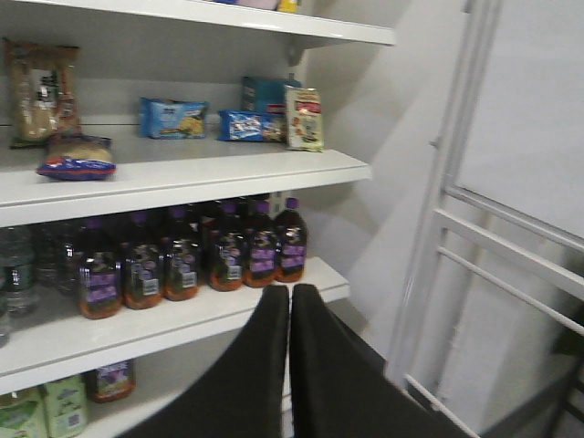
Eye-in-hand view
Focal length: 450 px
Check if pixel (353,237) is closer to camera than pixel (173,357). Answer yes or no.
No
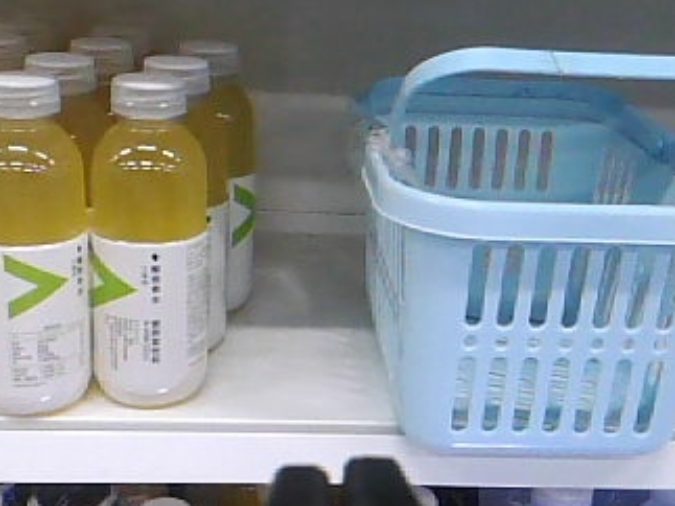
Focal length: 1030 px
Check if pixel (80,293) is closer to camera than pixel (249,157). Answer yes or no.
Yes
